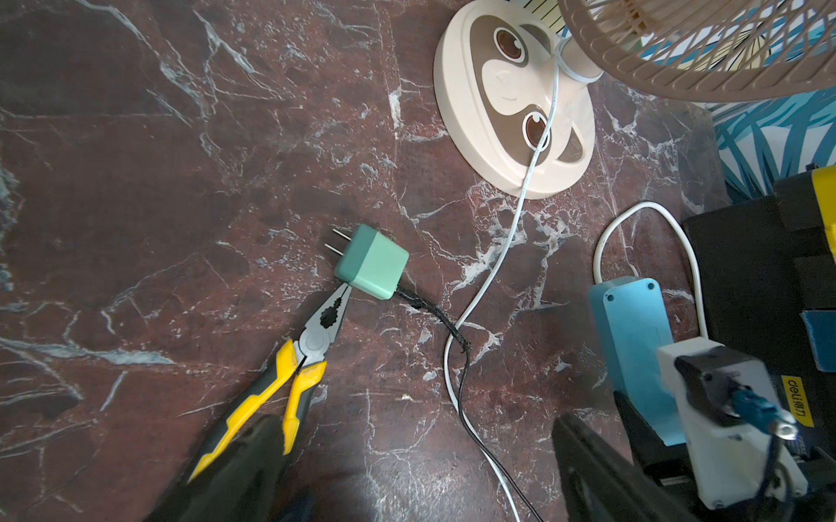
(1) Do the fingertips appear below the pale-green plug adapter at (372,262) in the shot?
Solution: Yes.
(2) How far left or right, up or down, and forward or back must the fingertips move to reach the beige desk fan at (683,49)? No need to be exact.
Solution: Move the gripper 160 mm to the right, 114 mm up and 148 mm forward.
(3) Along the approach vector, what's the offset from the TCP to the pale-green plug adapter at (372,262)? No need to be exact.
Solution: 133 mm along the approach axis.
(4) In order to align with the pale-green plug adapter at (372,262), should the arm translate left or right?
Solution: Going by the photo, left.
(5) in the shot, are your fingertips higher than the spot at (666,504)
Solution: Yes.
